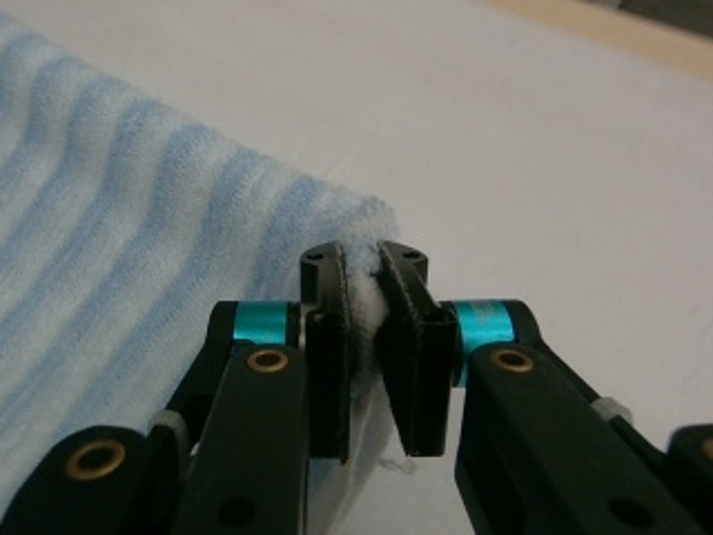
The actual distance between the spot at [65, 170] and the spot at [21, 132] is close to 2.8 cm.
The actual distance between the spot at [386, 186] and the spot at [333, 27] is close to 11.1 cm.
The actual distance between the spot at [105, 23] and the spot at [433, 451] is close to 26.5 cm.
